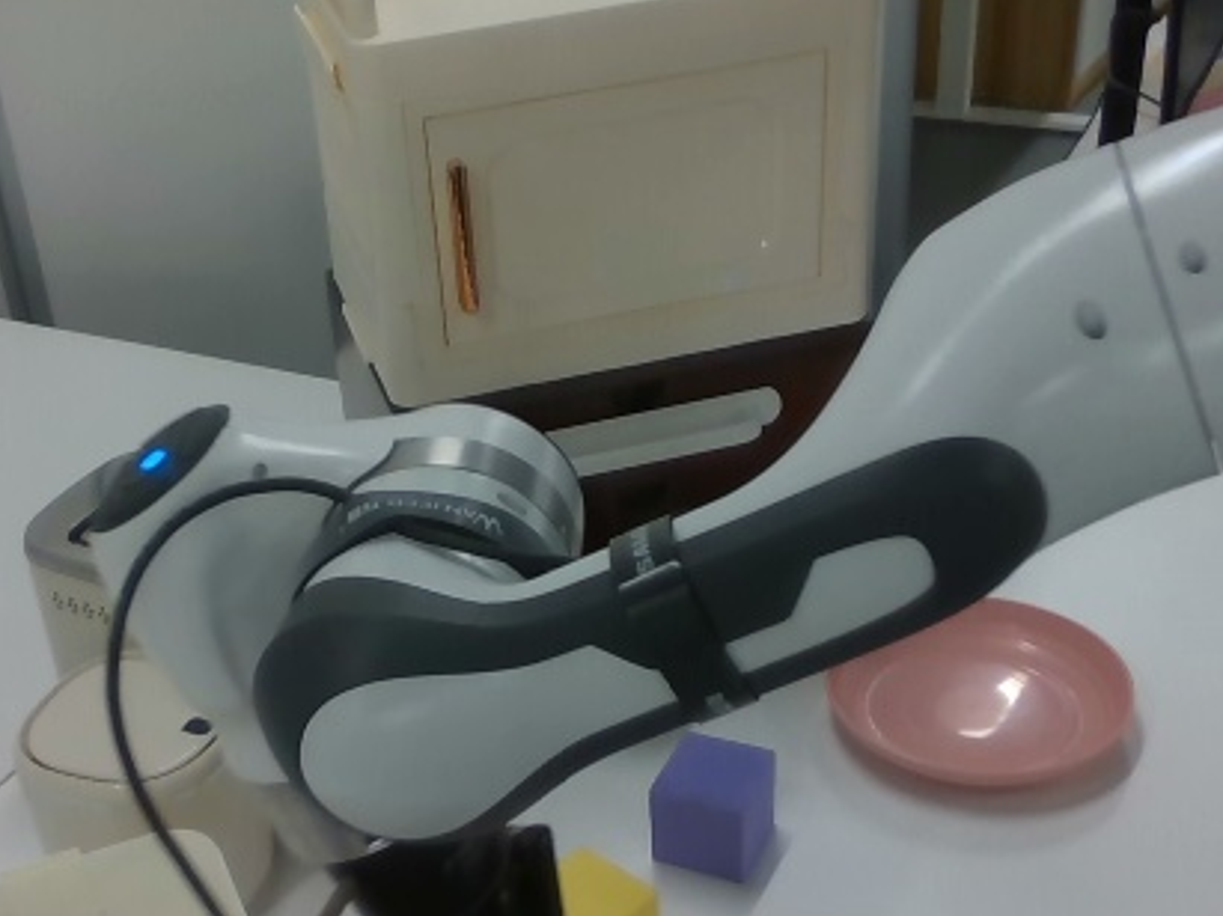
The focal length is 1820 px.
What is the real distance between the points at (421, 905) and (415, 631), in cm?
21.8
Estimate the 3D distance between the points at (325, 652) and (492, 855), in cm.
21.6
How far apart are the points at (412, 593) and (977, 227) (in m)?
0.21
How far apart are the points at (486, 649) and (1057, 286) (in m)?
0.20
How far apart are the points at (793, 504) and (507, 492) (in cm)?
12.4
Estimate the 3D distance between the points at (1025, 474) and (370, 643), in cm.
20.3
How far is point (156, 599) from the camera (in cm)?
66.0
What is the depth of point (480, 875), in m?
0.75
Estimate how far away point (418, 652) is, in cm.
56.1
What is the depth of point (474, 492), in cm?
62.3
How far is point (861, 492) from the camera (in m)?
0.53
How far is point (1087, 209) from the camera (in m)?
0.54
